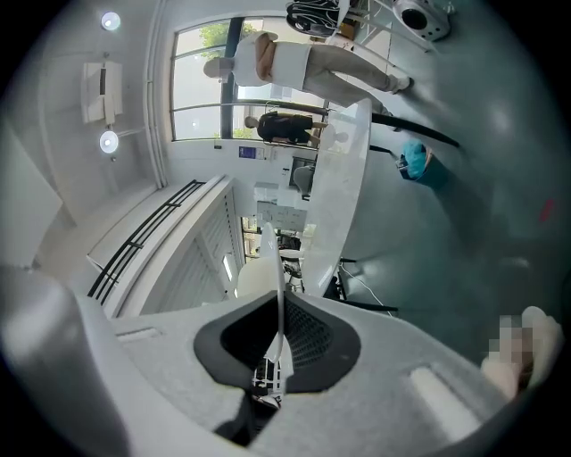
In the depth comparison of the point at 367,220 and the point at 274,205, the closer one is the point at 367,220.
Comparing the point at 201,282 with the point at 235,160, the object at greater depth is the point at 235,160.
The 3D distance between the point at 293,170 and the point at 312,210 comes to 2.74m.
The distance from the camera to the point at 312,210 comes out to 1.03m.
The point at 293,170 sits 3.38m from the camera.
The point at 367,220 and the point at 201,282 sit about 3.65m from each other.
